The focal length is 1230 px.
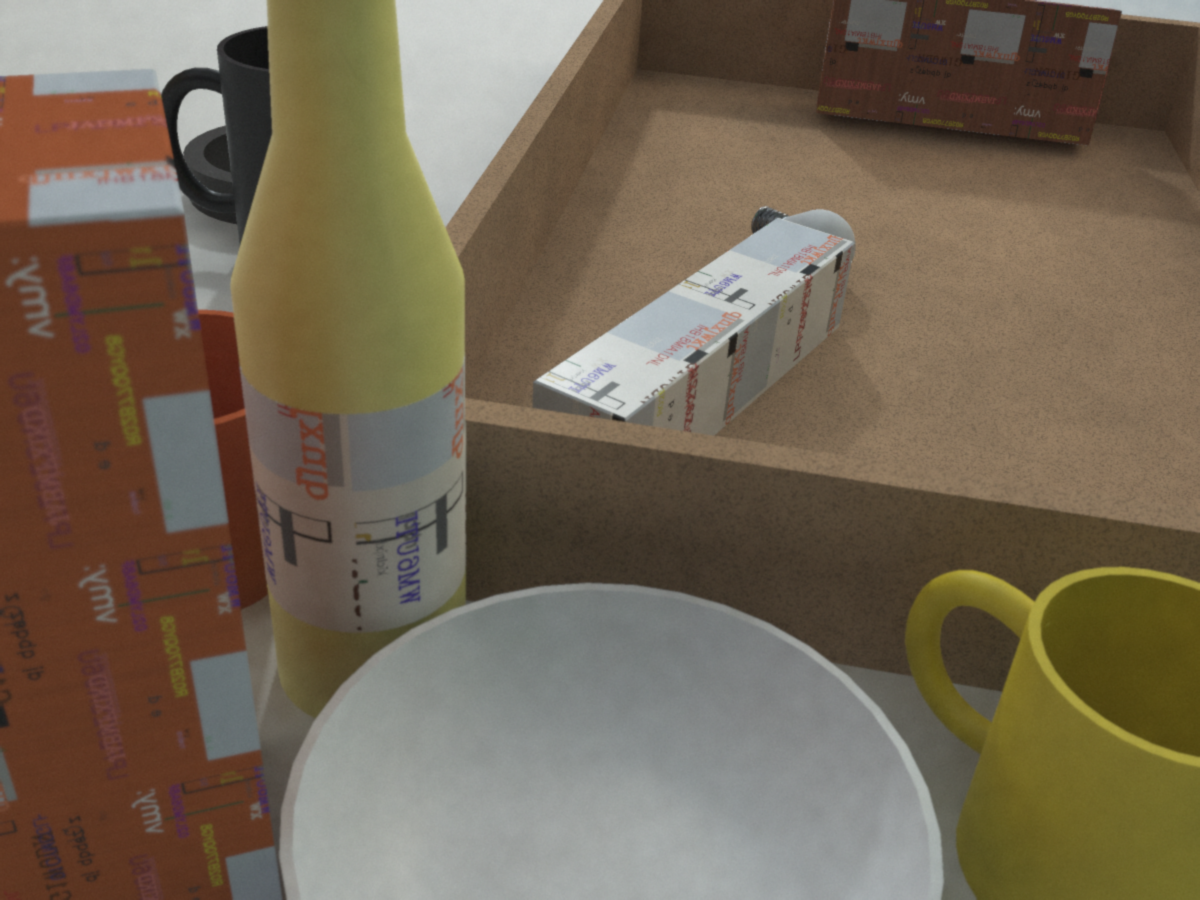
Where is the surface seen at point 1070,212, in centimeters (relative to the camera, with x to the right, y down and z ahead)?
(28.0, -14.1, 73.4)

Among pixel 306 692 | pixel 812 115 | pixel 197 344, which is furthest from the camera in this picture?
pixel 812 115

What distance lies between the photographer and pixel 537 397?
45.8cm

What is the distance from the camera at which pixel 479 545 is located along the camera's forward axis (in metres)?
0.412

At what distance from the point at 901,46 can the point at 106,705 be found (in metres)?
0.702

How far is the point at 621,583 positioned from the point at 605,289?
24.2 centimetres

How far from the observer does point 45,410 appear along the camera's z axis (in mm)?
211

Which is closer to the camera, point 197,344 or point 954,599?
point 197,344

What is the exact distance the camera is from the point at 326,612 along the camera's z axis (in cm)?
35.1

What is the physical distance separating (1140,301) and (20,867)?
1.898 feet

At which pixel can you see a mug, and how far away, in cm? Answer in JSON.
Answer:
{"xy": [1061, 758], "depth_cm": 29.7}

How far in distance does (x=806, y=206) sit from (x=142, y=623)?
54.9 cm

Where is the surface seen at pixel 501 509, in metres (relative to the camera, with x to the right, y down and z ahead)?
(-0.032, 0.019, 0.402)

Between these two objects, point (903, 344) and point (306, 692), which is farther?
point (903, 344)

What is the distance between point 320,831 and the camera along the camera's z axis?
1.024 feet

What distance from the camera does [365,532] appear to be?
334mm

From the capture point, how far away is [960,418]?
0.538m

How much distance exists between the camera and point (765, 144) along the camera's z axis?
0.797m
